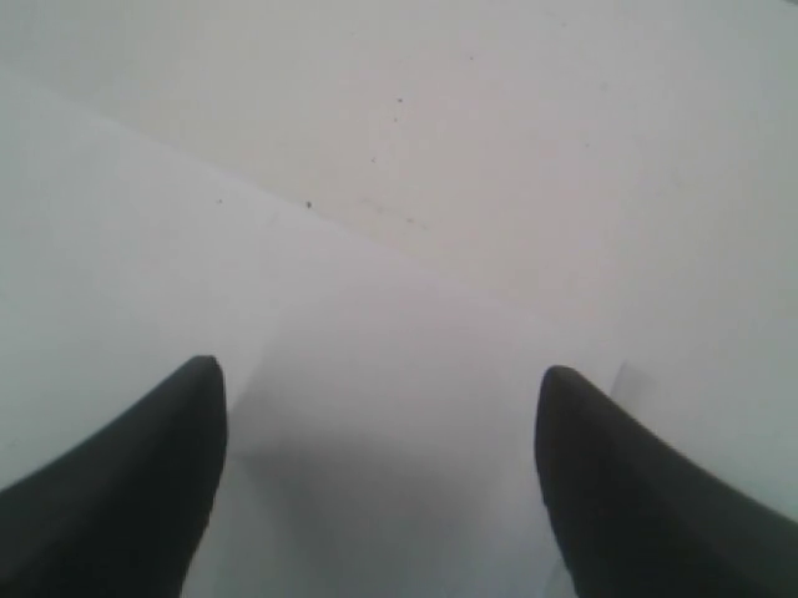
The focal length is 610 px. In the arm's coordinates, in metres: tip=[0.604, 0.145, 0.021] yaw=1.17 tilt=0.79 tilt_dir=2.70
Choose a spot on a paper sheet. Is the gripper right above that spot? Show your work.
Paper sheet: pixel (126, 251)
Spot straight below the gripper: (388, 452)
Error right in the image ≈ -0.067 m
Error up in the image ≈ 0.048 m
Image right, in the arm's axes = (cos(yaw), sin(yaw)) = (cos(1.17), sin(1.17)) = (0.390, 0.921)
Image up, in the arm's axes = (-sin(yaw), cos(yaw)) = (-0.921, 0.390)
Move = error right × image right + error up × image up = -0.067 × (0.390, 0.921) + 0.048 × (-0.921, 0.390) = (-0.070, -0.043) m
Target = tip + move = (0.604, 0.145) + (-0.070, -0.043) = (0.534, 0.102) m
Length of the move = √((-0.070)² + (-0.043)²) = 0.082 m
Lined up (within 0.02 m)? 0.082 ≥ 0.02, so no
